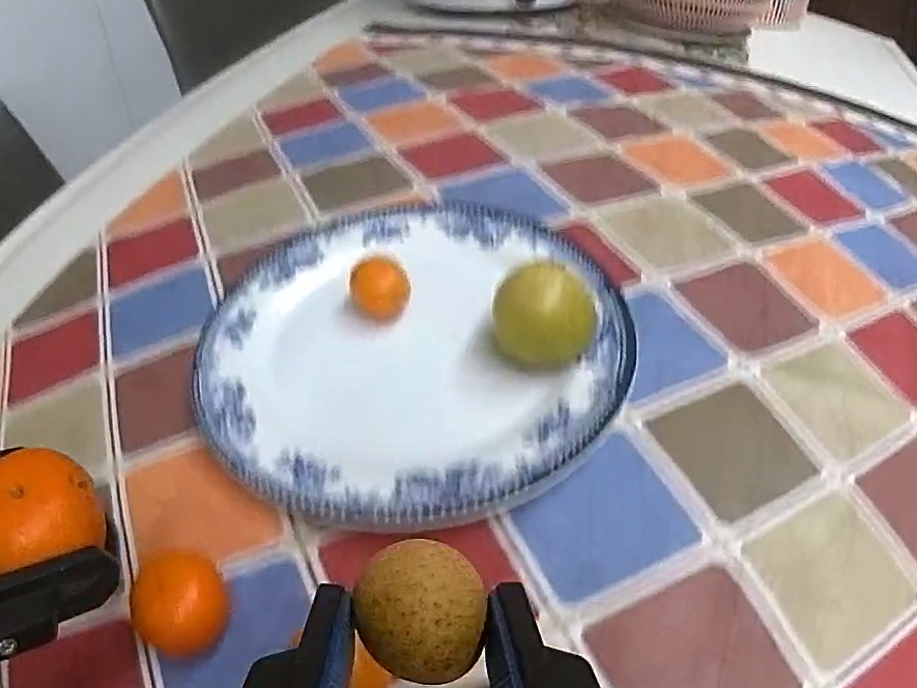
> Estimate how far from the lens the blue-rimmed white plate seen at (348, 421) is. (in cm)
Roughly 28.9 cm.
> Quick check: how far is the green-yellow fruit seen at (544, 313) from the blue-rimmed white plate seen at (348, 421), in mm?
Roughly 100 mm.
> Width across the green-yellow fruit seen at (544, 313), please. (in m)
Roughly 0.047 m.
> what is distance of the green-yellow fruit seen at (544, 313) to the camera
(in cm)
Roughly 27.2 cm.
